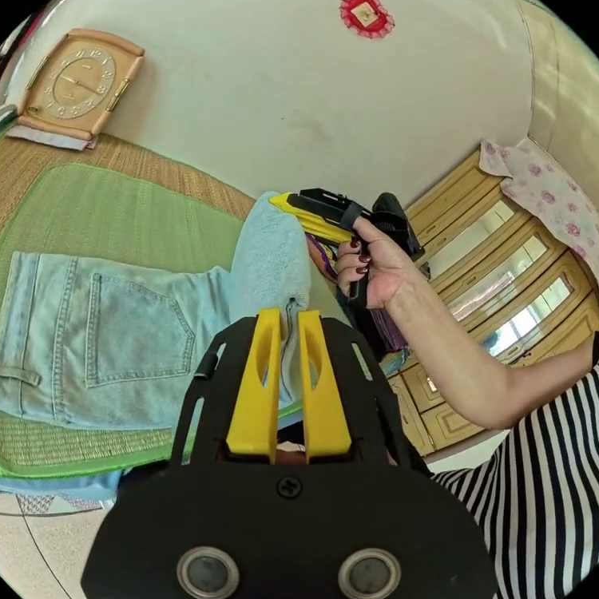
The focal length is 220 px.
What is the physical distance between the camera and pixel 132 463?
20.3 cm

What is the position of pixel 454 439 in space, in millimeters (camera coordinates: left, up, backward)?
(-1423, -1221, -1495)

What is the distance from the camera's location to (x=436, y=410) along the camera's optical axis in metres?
1.630

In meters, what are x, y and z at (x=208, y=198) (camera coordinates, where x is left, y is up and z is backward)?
(0.379, 0.433, -0.855)

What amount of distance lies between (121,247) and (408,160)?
1.817 m

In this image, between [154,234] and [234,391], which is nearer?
[234,391]

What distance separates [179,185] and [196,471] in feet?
3.218

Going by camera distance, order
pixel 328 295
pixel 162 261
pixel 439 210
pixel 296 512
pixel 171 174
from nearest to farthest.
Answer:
pixel 296 512, pixel 162 261, pixel 171 174, pixel 328 295, pixel 439 210

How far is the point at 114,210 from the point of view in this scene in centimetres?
45.2

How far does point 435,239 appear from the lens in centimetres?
170.2

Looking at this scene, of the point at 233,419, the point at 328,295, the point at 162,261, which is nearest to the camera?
the point at 233,419

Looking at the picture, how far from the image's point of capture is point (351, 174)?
1.366 meters

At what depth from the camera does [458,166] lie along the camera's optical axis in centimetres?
157.4

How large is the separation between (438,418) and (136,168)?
2601mm

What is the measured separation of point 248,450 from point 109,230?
60.4 cm

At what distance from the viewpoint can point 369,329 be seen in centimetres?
104.9

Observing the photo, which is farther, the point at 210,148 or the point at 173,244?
the point at 210,148

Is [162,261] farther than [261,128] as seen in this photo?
No

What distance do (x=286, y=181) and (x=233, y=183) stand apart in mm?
313

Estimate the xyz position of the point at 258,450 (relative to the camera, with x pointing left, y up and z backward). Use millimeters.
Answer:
(12, -46, -58)

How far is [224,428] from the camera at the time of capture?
2.44 inches

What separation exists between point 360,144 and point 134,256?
1363mm

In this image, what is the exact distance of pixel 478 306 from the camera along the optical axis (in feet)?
4.891
